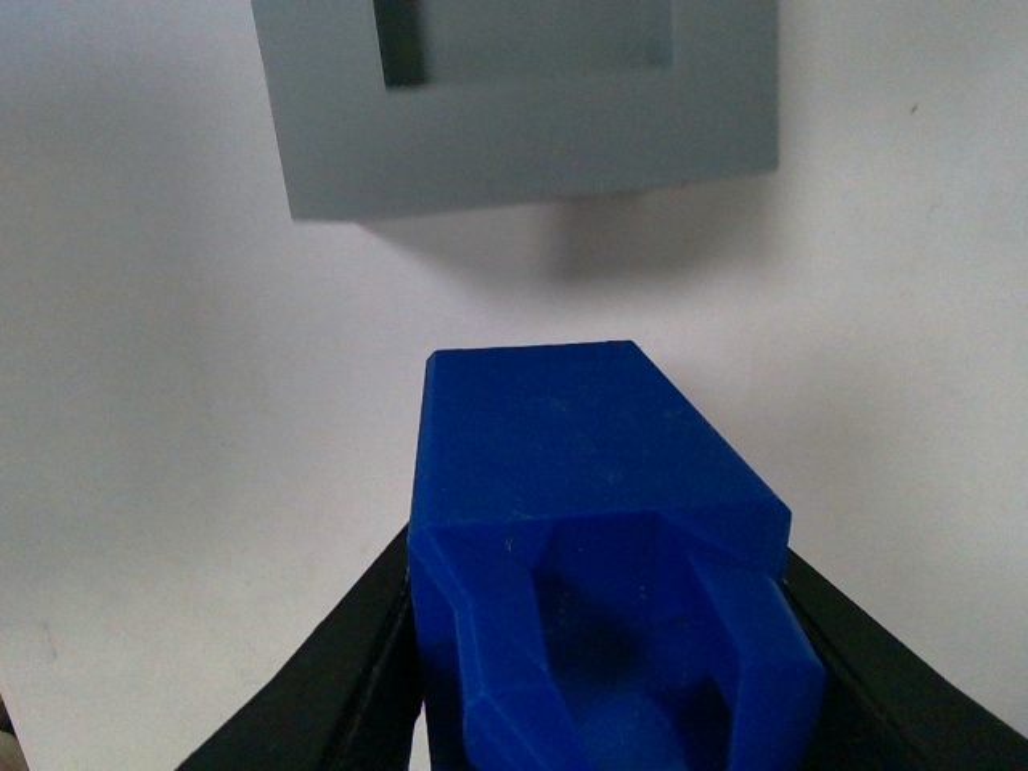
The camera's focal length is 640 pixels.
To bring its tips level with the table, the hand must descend 0.107 meters.
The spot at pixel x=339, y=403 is 0.000 meters above the table.
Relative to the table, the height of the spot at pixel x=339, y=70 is 0.083 meters.
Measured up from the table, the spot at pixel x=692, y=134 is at 0.082 meters.
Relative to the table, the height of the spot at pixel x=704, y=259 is 0.000 meters.
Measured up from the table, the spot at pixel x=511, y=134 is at 0.082 meters.
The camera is 0.198 meters above the table.
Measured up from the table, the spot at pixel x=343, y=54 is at 0.083 meters.
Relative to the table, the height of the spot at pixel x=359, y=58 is 0.083 meters.
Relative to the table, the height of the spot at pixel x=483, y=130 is 0.082 meters.
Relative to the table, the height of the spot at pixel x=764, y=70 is 0.082 meters.
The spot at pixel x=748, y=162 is 0.081 meters above the table.
